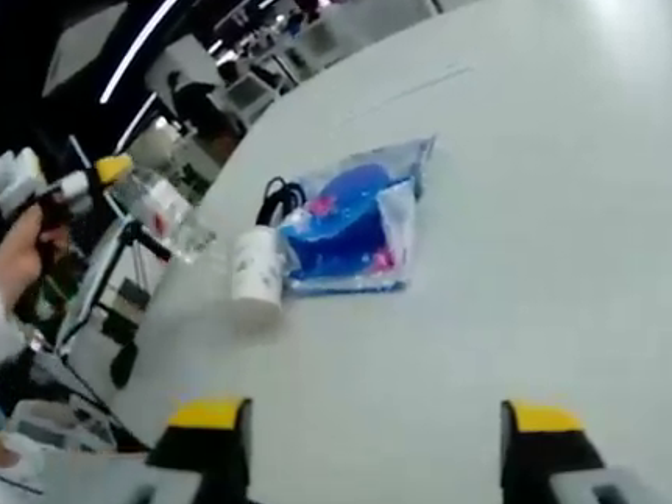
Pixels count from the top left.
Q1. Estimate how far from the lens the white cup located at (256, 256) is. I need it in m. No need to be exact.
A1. 0.31 metres

